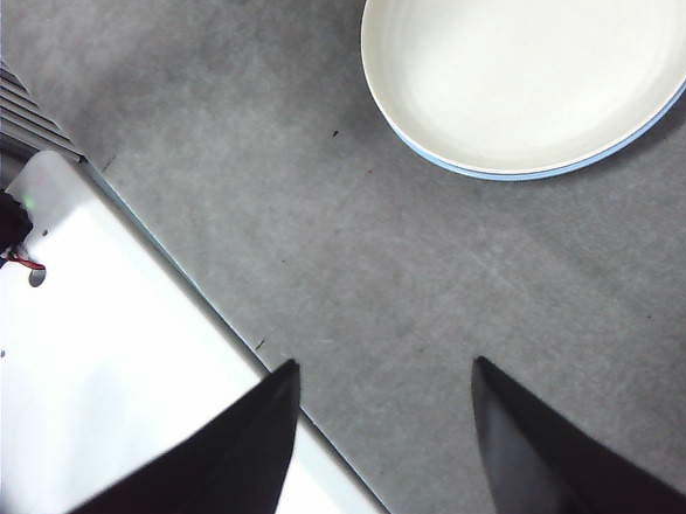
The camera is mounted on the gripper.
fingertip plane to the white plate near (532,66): 0.25 m
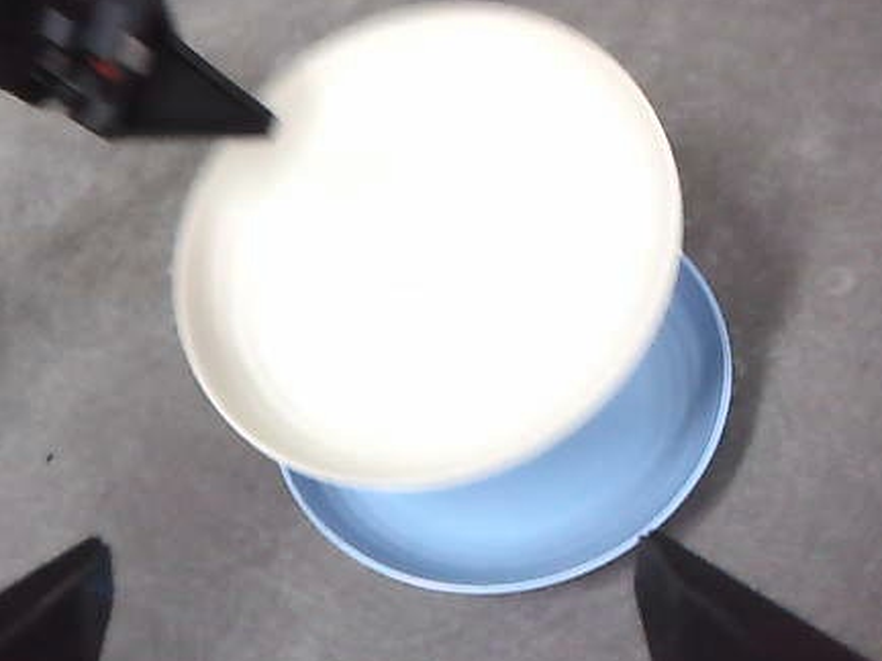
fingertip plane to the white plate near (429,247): 0.25 m
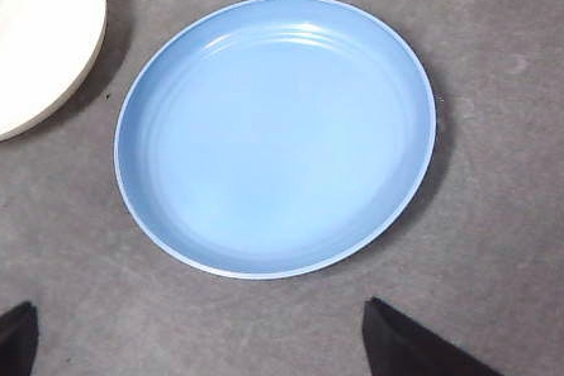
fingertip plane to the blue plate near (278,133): 0.26 m
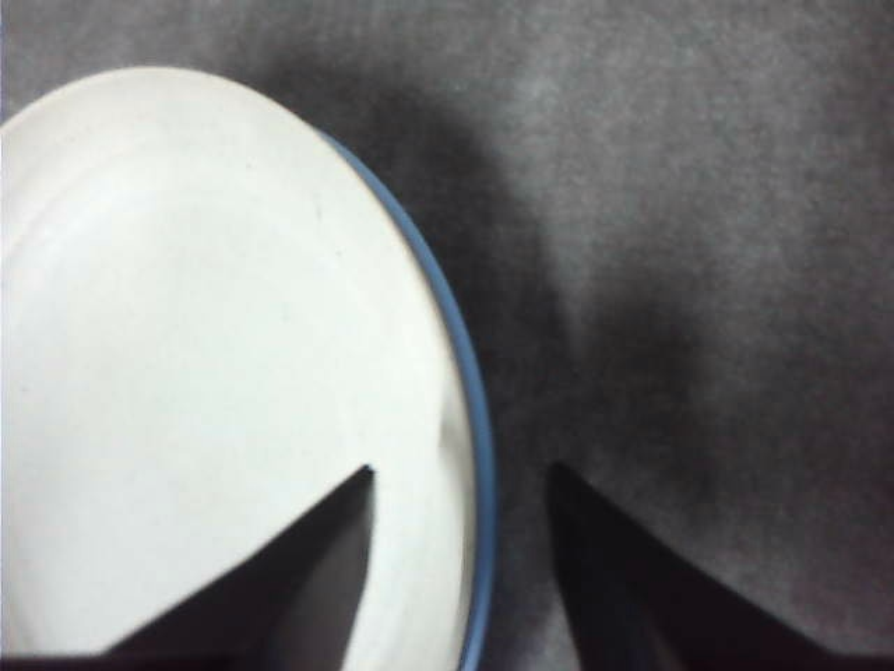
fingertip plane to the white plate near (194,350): 0.06 m
